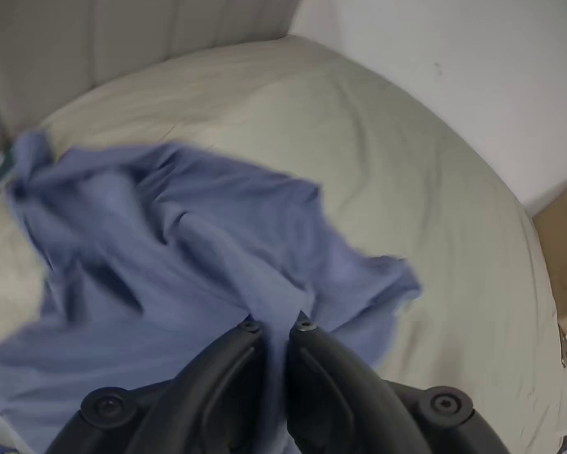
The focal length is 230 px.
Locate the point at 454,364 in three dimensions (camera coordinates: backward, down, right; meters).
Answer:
(-0.200, 0.168, 0.206)

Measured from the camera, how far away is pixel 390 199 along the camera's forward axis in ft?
0.994

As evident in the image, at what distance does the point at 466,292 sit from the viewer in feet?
0.874

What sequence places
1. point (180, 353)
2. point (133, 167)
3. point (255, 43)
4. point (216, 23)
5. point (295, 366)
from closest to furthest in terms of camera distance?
point (295, 366), point (180, 353), point (133, 167), point (216, 23), point (255, 43)

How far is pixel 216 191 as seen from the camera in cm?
20.7

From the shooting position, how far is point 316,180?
269 millimetres

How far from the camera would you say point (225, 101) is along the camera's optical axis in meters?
0.300

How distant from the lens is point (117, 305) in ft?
0.430

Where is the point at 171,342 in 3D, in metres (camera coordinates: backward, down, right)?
(-0.136, 0.080, -0.076)

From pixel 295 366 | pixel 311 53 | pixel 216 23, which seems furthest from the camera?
pixel 311 53

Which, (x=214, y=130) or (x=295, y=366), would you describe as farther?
(x=214, y=130)

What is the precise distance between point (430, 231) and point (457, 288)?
0.093 m

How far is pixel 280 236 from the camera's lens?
0.206 m

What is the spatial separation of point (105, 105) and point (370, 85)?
681mm

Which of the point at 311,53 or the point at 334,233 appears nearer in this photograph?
the point at 334,233

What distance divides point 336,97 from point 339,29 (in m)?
0.559

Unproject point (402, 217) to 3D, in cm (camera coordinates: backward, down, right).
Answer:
(-29.2, -1.2, 16.2)

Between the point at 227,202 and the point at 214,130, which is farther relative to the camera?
the point at 214,130

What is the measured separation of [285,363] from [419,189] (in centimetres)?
36.7

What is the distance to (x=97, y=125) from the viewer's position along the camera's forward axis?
206mm

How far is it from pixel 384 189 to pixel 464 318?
8.62 inches

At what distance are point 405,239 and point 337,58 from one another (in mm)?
736

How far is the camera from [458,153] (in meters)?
0.585
